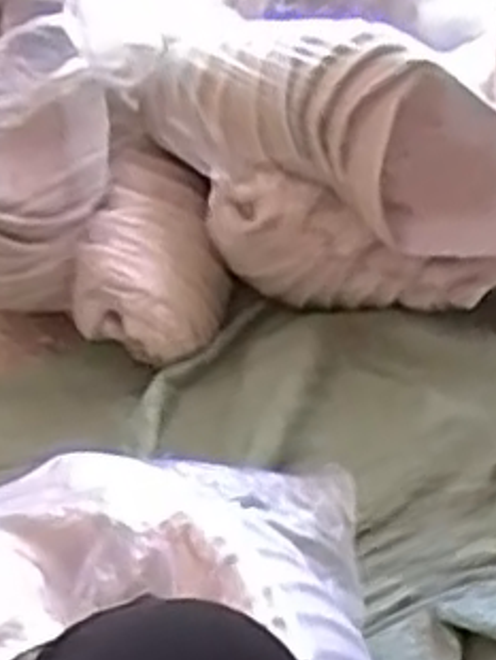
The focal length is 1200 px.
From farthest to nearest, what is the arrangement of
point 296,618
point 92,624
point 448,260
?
point 448,260 → point 296,618 → point 92,624

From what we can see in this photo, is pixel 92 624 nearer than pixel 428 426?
Yes

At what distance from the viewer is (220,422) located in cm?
116.8

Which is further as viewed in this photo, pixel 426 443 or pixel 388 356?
pixel 388 356

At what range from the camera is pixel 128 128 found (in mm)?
1294

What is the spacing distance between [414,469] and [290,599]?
1.026 ft

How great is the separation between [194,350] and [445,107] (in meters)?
0.336

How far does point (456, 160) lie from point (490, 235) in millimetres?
81

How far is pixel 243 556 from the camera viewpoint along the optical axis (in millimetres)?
838

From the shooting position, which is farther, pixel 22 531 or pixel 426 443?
pixel 426 443

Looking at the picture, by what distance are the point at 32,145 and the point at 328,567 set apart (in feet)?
1.627

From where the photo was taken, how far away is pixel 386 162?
1.188 m

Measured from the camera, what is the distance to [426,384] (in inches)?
46.22

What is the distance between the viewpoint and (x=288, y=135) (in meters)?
1.219

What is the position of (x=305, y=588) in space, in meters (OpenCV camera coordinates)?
(0.040, 0.180, 0.822)

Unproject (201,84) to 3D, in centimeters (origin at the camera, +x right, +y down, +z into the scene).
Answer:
(-4.4, -23.9, 123.2)

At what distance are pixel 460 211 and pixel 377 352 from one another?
0.535 feet

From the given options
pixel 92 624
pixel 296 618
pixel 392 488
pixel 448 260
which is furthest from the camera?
pixel 448 260

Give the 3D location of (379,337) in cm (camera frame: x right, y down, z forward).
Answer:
(13.5, 0.8, 123.0)

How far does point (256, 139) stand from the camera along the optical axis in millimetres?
1230

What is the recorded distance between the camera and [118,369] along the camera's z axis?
126.0 cm

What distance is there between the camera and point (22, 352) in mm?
1278

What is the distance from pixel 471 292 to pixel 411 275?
0.063 metres
